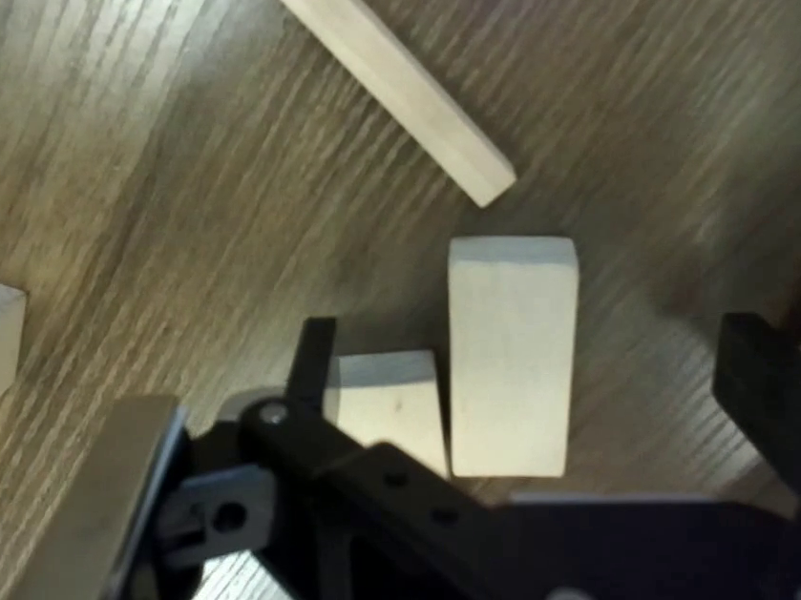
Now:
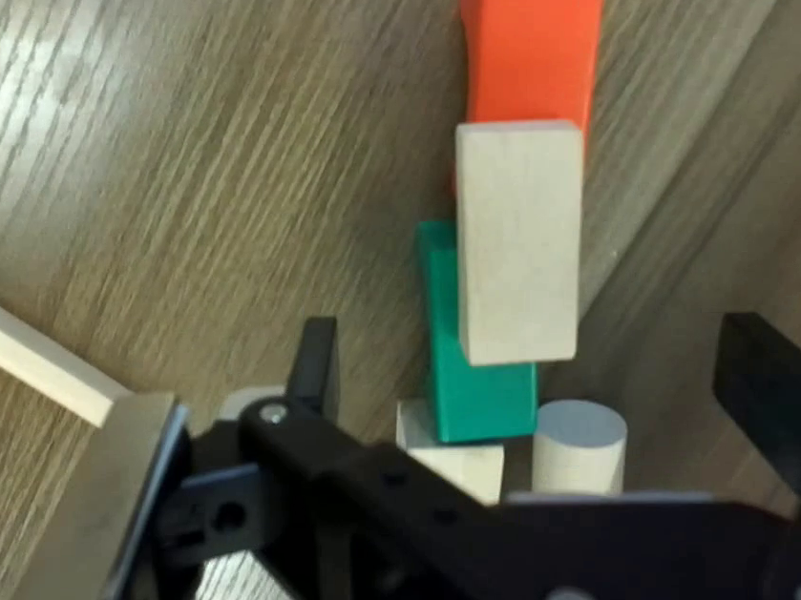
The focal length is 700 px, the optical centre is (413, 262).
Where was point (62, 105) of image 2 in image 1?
out of view
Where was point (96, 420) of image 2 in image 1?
[419, 129]
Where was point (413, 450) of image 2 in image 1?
out of view
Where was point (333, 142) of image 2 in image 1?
out of view
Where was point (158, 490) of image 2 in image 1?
on the gripper
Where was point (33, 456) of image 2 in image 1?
[308, 186]
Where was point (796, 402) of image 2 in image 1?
on the gripper
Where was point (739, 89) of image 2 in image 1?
out of view
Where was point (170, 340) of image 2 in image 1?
[531, 29]
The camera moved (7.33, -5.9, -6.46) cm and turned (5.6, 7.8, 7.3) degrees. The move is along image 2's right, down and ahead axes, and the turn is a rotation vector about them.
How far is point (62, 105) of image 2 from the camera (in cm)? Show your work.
Match in image 1: out of view, so can't triangulate
Estimated depth ~ 19.0 cm
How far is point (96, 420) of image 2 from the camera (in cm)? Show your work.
Match in image 1: (419, 129)
Lens distortion: small
Corrected for the turn = (419, 129) rotated by (-5.6, -7.8, -7.3) degrees = (311, 204)
Disparity in y = 204 - 420 = -216 px
Pixels from centre = 204 - 262 = -58 px
Depth = (focal length * move down - pixels from centre * move ahead) / disparity = (700 * (-5.9) - (-58) * (-6.46)) / (-216) = (-4130 - 374.68) / (-216) = -4504.68 / (-216) = 20.9 cm
